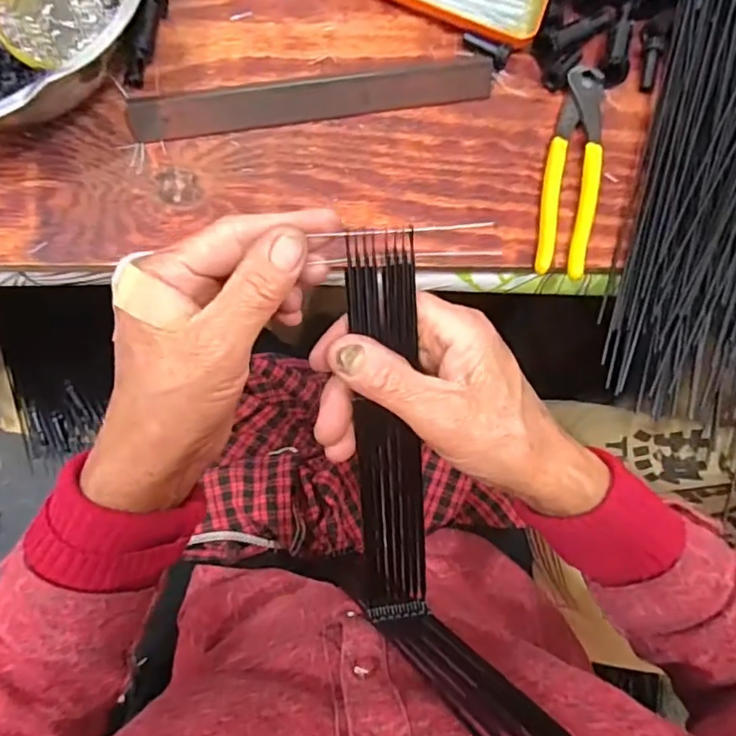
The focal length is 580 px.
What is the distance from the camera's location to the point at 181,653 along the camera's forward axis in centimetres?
43.1

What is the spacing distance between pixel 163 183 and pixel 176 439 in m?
0.257

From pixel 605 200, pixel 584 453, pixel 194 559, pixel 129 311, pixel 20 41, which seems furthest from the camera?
pixel 194 559

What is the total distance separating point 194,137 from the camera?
0.435 m

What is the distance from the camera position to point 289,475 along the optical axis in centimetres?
53.4

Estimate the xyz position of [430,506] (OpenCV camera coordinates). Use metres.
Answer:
(0.058, 0.128, 0.529)

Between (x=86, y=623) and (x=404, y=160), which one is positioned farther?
(x=404, y=160)

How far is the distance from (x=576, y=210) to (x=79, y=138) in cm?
37.0

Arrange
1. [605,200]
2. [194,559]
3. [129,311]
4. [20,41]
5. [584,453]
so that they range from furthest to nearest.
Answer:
[194,559]
[605,200]
[20,41]
[584,453]
[129,311]

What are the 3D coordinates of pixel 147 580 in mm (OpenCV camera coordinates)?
(-107, 103, 277)

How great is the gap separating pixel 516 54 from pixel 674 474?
16.57 inches

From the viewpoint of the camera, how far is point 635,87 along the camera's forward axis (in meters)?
0.483

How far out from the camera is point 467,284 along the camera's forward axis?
467 mm

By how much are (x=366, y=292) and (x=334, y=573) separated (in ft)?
1.250

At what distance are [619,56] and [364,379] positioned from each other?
14.98 inches

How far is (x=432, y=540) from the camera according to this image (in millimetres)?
551

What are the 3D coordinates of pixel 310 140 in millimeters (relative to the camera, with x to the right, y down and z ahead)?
(-43, -169, 444)

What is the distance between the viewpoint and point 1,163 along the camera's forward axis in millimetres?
417

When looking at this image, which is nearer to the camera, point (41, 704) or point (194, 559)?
point (41, 704)

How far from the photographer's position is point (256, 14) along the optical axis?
459 millimetres

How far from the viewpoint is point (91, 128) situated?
1.414ft

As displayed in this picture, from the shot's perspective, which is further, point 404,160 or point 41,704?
point 404,160

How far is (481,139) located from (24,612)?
0.426 meters
